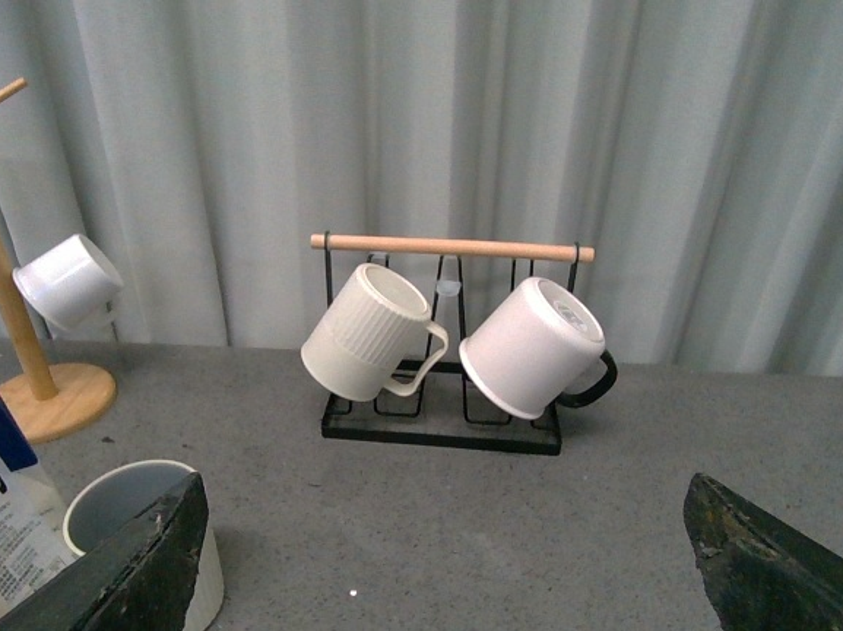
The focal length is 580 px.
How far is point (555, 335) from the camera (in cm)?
44.4
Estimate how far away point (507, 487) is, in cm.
50.2
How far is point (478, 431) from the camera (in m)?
0.564
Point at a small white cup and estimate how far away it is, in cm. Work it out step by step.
Pixel: (67, 281)
Endpoints: (38, 312), (112, 266)
Span in the image = sqrt((112 - 38)^2 + (312 - 266)^2) = 87 px
Physical span ≈ 7.8 cm
Depth = focal length * physical span / span in the image = 580 * 7.8 / 87 = 52.0 cm
